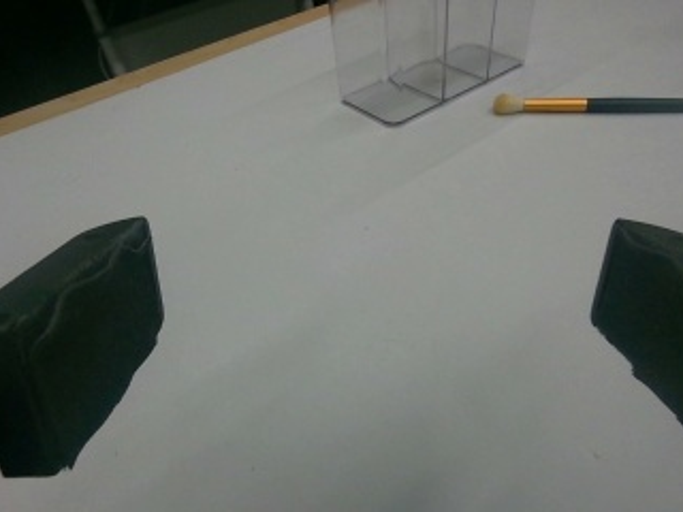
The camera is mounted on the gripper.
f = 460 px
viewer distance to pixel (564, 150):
0.252m
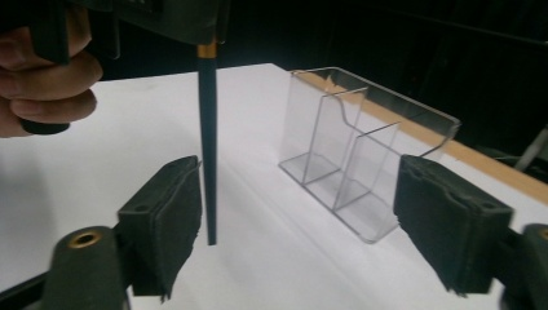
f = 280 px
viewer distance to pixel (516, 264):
0.061m
